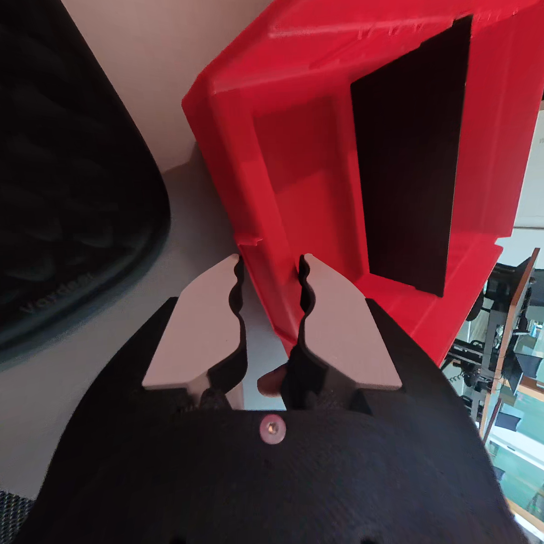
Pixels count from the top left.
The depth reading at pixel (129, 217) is 10.1 centimetres.
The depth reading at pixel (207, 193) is 13.9 centimetres.
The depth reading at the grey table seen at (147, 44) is 10.7 centimetres.
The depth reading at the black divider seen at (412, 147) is 16.5 centimetres.
